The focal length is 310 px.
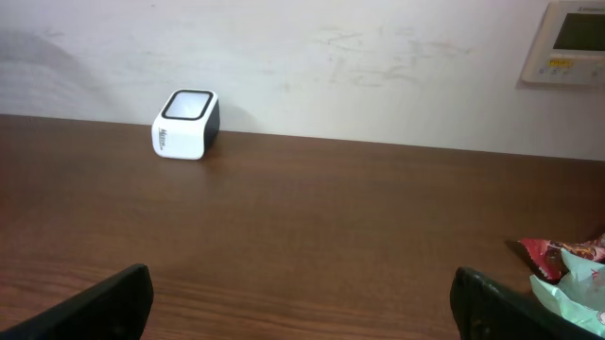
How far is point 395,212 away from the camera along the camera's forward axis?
429 millimetres

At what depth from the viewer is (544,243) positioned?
1.163 feet

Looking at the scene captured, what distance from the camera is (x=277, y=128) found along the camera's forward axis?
644 mm

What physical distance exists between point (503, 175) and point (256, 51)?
503 mm

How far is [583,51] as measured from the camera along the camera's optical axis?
512 mm

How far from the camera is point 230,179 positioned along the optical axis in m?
0.483

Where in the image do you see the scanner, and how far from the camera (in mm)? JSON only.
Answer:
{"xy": [185, 123], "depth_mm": 510}

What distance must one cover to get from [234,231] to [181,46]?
15.72 inches

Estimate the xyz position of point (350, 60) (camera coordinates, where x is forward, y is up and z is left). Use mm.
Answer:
(566, 200, -93)

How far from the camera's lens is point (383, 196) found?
464mm

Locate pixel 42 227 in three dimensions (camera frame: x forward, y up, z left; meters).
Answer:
(0.368, -0.071, 0.312)

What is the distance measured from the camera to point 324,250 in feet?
1.175

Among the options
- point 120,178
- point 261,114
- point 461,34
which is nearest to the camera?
point 120,178

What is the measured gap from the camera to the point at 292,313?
0.284 metres

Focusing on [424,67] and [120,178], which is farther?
[424,67]

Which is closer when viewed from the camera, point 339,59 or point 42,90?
point 339,59

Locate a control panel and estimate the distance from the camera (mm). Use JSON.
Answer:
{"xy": [567, 42], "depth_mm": 508}

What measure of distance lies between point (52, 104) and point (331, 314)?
29.12 inches

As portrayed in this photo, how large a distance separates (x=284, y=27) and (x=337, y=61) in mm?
113
